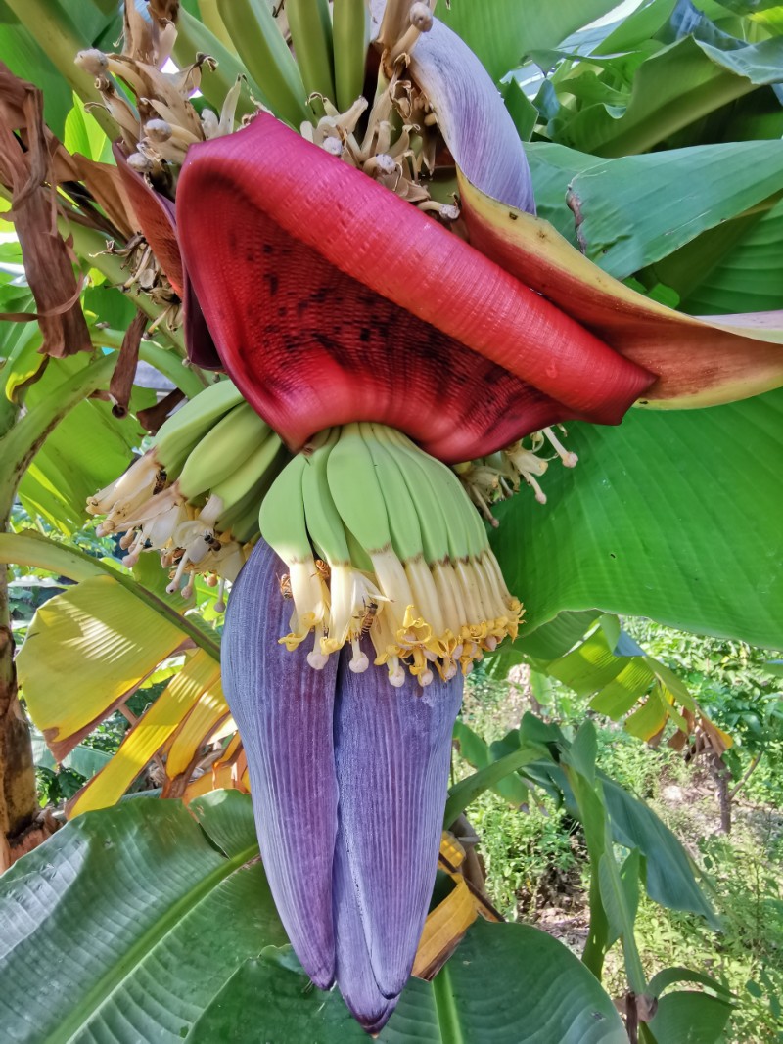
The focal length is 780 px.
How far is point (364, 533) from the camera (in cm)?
37.4
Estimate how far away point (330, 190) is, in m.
0.318
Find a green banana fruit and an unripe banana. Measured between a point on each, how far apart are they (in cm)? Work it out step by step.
Green banana fruit: pixel (222, 450), depth ≈ 41.5 cm
Unripe banana: pixel (297, 558), depth ≈ 36.7 cm
Difference across the image ≈ 7.1 cm
Depth difference = 41.5 - 36.7 = 4.8 cm
Straight-line distance = √(difference across the image² + depth difference²) = √(7.1² + 4.8²) = 8.6 cm
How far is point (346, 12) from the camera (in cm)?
36.9
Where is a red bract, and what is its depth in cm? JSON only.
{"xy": [373, 305], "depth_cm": 36.7}
